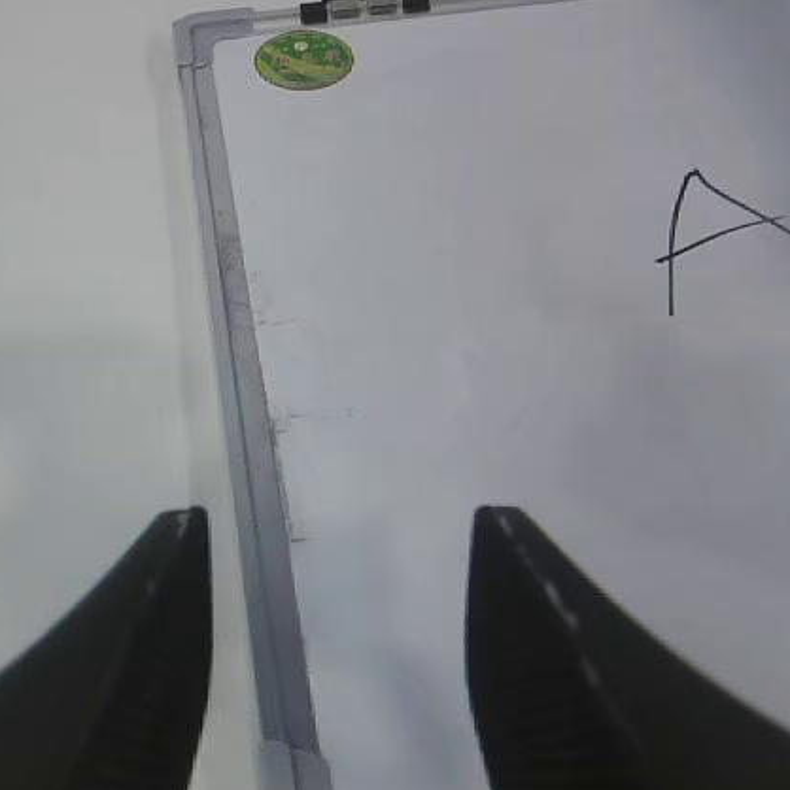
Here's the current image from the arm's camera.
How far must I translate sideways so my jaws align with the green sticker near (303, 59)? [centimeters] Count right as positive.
-1.6

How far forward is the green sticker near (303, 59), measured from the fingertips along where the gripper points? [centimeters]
44.0

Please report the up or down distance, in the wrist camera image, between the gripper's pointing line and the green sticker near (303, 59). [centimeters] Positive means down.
-3.0

